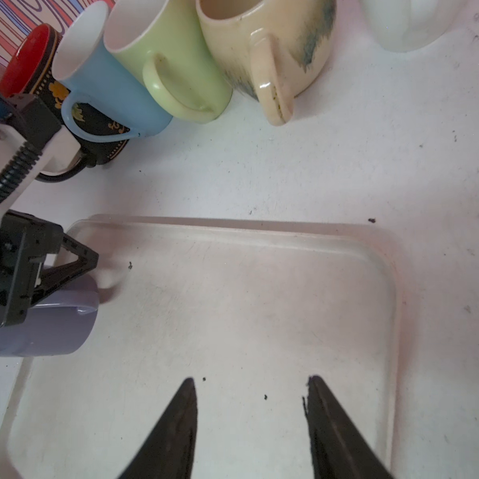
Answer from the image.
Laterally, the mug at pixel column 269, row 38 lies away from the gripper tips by 0.7 inches right.
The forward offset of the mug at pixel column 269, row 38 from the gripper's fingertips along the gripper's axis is 5.8 inches.
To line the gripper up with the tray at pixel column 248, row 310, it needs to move 0.1 inches right.
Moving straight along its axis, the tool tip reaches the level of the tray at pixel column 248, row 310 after 4.0 inches.
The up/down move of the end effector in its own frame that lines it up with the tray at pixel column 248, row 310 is 2.1 inches down.
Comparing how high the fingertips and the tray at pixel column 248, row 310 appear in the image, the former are lower.
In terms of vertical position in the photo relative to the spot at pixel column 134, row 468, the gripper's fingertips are further up.
